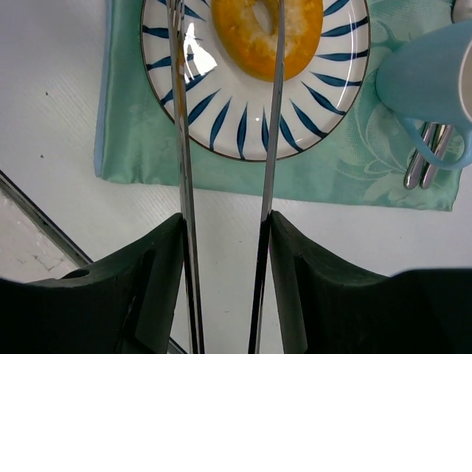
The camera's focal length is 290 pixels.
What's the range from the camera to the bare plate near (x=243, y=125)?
Approx. 27.0 centimeters
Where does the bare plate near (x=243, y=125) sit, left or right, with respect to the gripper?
Right
